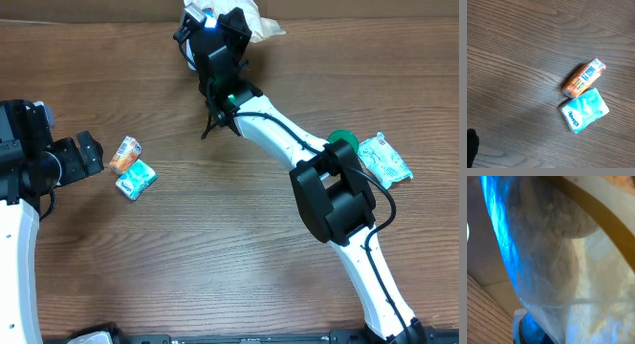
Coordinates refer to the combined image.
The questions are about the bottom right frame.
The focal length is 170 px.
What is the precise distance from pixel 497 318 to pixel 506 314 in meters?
0.023

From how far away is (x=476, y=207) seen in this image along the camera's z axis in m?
0.214

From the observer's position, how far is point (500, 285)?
0.994ft

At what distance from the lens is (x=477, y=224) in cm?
23.1

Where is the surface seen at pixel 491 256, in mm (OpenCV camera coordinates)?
(-87, -5, 266)

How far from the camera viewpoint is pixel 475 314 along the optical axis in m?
0.263

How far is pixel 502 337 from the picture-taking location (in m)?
0.300

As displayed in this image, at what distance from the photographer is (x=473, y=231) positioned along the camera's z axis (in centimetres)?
23.8

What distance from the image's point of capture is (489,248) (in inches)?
10.11

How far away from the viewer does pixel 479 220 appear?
0.227m

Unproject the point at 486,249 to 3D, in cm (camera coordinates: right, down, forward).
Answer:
(-9.1, -1.6, 25.7)

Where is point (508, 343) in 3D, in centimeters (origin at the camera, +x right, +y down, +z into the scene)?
(-7.4, 14.7, 30.8)

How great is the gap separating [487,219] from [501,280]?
112mm

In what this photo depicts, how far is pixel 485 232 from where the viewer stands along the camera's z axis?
239 mm
